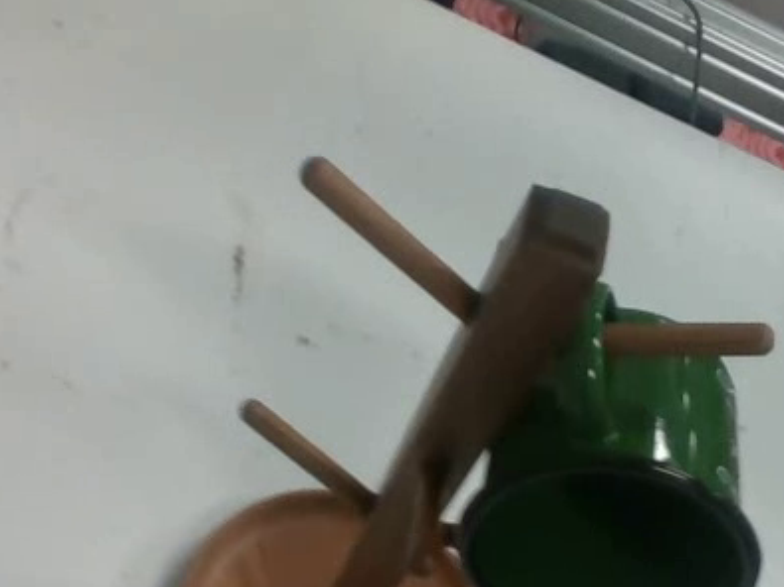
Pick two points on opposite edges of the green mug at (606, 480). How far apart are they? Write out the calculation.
Actual size: about 8.5 cm
Edges: (514, 420), (755, 577)
Size in pixels = sqrt((755 - 514)^2 + (577 - 420)^2) = 288 px
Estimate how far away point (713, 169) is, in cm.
82.8
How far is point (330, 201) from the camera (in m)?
0.308
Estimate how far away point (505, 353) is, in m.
0.336
